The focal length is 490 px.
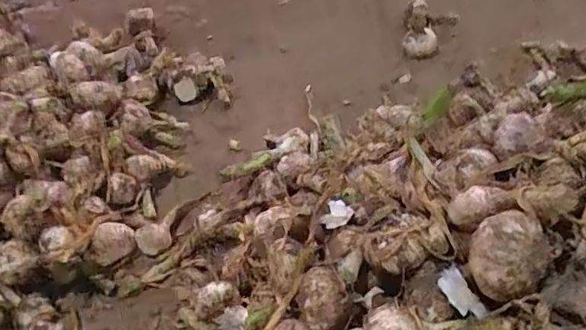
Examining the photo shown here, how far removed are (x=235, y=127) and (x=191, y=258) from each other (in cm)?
26.6

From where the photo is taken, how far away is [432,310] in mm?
354

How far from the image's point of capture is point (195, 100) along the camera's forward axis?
0.82m

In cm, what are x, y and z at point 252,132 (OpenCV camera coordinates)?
(-6.4, -5.2, 77.8)

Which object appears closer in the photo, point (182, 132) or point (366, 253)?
point (366, 253)

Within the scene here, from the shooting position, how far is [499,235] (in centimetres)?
33.0

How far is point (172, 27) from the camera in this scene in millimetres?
1088

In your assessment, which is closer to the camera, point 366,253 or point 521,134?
point 366,253

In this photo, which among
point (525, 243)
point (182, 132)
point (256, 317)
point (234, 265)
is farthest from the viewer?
point (182, 132)

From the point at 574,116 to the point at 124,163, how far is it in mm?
521

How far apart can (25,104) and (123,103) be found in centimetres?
16.8

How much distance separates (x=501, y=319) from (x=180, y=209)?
1.398ft

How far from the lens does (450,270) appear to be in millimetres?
363

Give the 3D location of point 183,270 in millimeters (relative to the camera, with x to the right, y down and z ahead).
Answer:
(-128, 123, 573)

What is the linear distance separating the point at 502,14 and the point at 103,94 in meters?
1.14

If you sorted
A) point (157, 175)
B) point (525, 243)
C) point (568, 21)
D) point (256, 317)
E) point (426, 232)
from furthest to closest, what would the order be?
point (568, 21), point (157, 175), point (256, 317), point (426, 232), point (525, 243)

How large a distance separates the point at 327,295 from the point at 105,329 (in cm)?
28.2

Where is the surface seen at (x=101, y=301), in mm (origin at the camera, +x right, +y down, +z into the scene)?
(-220, 157, 563)

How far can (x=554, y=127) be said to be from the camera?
0.45 meters

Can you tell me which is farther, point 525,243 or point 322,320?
point 322,320

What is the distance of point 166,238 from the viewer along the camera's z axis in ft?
1.92

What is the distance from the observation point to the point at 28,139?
596 millimetres

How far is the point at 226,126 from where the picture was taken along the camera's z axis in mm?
790
